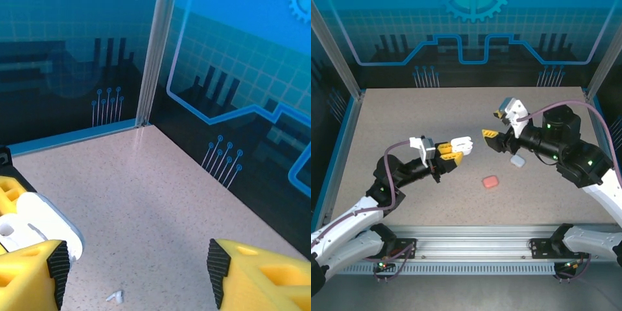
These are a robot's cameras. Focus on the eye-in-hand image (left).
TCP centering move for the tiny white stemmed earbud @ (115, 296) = 38mm left / 375mm down
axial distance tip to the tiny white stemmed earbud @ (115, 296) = 243mm
